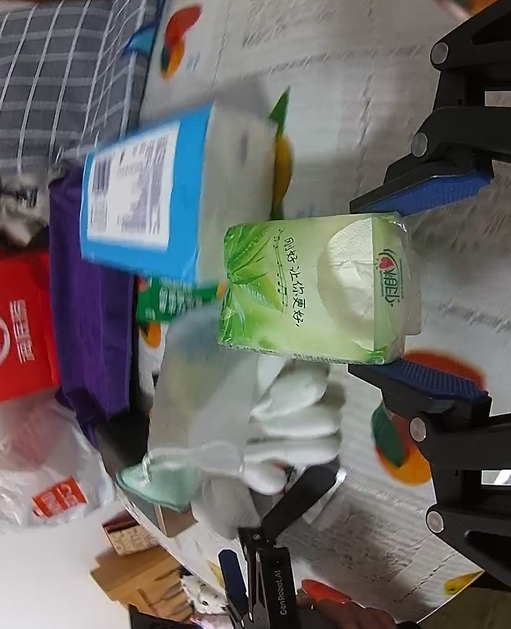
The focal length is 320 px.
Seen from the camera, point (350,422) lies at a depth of 174 millimetres.
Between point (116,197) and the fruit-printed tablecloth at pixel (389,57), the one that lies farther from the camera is point (116,197).
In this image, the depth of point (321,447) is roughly 177 millimetres.
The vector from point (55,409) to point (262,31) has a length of 598 millimetres.
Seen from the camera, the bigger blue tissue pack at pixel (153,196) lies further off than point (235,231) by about 29 millimetres.
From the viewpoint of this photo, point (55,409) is 476 millimetres away.
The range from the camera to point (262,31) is 154 millimetres.
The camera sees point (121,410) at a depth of 320 millimetres.
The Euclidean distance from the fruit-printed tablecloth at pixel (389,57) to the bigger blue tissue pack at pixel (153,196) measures 144 millimetres.
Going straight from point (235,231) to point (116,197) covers 107 millimetres.
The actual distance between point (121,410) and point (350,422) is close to 251 millimetres.
